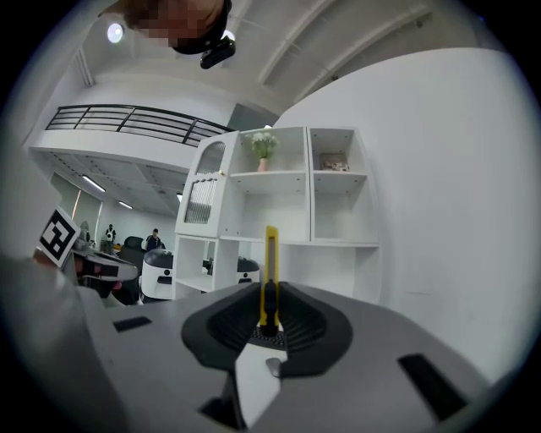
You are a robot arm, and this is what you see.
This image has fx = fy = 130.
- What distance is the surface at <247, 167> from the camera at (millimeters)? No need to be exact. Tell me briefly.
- I'd estimate 807 millimetres.
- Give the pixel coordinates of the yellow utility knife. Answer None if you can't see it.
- <270, 274>
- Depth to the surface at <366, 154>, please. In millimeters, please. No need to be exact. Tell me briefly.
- 509 millimetres, roughly.
